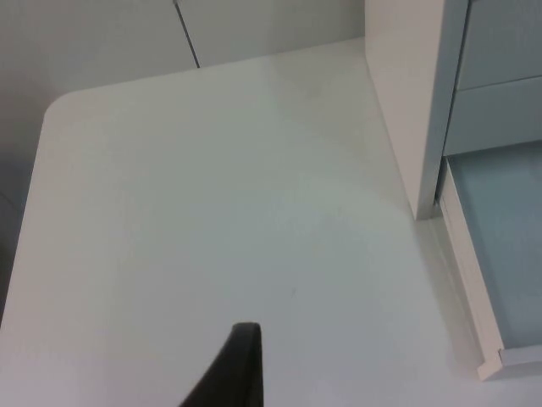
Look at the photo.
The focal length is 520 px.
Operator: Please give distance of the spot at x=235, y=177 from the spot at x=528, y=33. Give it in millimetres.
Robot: 337 mm.
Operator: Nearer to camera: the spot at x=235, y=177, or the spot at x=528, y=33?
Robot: The spot at x=528, y=33.
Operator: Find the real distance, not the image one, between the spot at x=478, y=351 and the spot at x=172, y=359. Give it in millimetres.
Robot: 273 mm.
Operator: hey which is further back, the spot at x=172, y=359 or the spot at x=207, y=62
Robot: The spot at x=207, y=62.
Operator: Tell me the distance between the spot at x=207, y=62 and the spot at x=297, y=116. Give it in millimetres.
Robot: 162 mm.
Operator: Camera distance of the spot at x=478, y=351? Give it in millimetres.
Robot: 447 mm.
